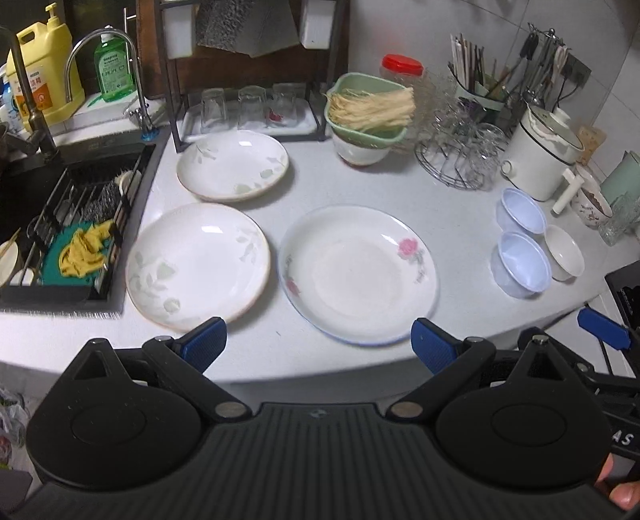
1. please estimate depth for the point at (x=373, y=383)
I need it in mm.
It's roughly 382 mm from the lens.
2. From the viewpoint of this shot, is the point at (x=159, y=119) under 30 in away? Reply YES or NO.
YES.
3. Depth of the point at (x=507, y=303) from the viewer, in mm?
396 mm or so.
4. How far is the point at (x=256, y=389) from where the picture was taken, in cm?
It's 31.3 cm away.
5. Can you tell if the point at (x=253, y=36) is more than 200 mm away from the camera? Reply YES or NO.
YES.
